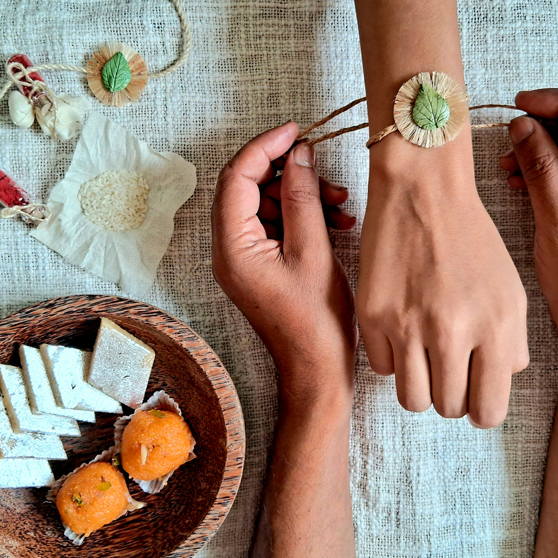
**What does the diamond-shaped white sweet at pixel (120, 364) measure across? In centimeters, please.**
roughly 3.5 cm

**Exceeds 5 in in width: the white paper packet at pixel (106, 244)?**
No

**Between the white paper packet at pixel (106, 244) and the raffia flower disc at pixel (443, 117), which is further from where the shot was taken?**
It's the white paper packet.

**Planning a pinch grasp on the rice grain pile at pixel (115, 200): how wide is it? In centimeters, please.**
I'd put it at 3.7 cm.

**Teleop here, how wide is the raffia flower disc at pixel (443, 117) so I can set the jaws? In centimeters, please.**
The raffia flower disc at pixel (443, 117): about 3.6 cm.

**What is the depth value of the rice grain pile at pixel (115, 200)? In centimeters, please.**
39.6 cm, roughly.

